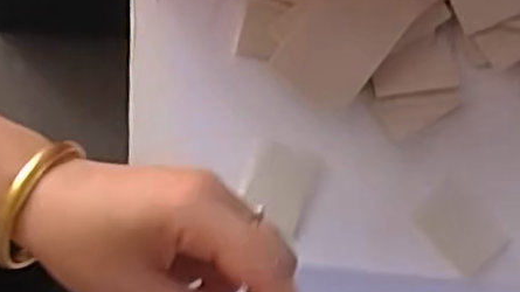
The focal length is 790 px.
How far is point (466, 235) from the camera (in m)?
0.469
